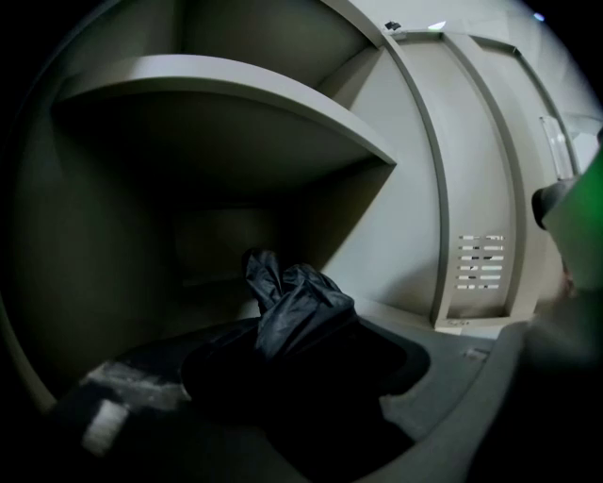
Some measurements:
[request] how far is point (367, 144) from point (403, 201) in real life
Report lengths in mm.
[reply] Close to 78mm.
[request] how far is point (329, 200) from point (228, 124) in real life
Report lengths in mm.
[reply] Close to 203mm.
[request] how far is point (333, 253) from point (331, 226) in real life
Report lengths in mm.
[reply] Close to 49mm.
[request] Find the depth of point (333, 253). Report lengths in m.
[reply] Looks like 0.258m.
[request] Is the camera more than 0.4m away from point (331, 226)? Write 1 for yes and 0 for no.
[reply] 0
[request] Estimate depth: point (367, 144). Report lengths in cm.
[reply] It's about 12.0cm away.
